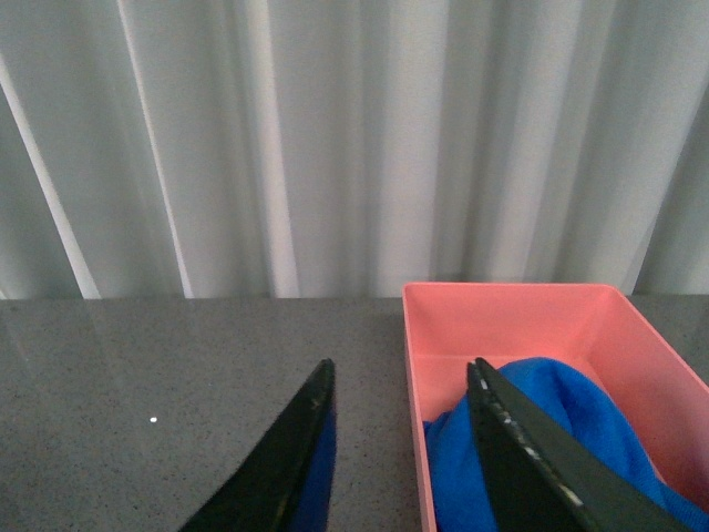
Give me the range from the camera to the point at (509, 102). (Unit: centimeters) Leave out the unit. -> 54.6
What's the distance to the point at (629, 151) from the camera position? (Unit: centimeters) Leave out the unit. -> 56.6
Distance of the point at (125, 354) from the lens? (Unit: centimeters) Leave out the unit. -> 57.5
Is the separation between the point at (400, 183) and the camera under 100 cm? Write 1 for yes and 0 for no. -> 1
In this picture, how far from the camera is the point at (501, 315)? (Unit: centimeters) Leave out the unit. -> 53.4
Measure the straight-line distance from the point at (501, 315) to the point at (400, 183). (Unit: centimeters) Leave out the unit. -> 22.0
